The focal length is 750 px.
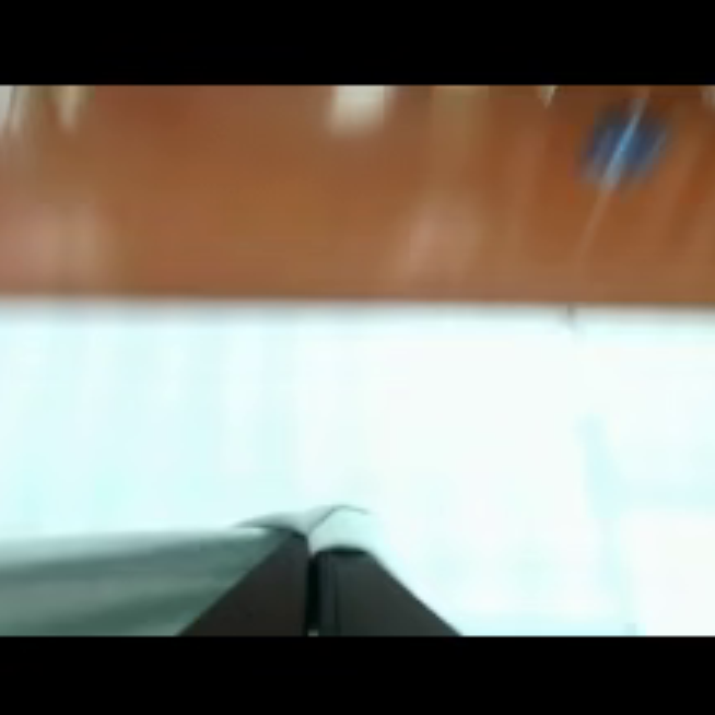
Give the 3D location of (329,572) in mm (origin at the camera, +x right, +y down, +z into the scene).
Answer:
(-6, 48, 166)

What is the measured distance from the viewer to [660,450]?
772mm

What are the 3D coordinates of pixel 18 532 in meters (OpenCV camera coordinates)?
(-0.310, 0.160, 0.662)

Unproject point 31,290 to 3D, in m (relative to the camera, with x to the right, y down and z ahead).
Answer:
(-0.379, -0.079, 0.859)

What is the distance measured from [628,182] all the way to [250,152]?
39.3 centimetres

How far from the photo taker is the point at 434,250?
860 mm

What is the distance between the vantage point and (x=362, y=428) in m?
0.759

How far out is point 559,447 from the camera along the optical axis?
30.07 inches

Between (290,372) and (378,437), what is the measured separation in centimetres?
12.2

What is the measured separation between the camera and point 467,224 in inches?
33.01

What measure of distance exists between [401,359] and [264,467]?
0.656ft

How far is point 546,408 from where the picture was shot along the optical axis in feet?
2.601

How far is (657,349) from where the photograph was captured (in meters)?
0.854

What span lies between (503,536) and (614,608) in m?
0.111

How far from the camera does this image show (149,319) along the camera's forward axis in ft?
2.720

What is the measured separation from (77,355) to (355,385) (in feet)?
0.986

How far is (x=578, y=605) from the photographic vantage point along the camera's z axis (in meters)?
0.663

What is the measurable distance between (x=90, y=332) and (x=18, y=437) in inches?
5.68
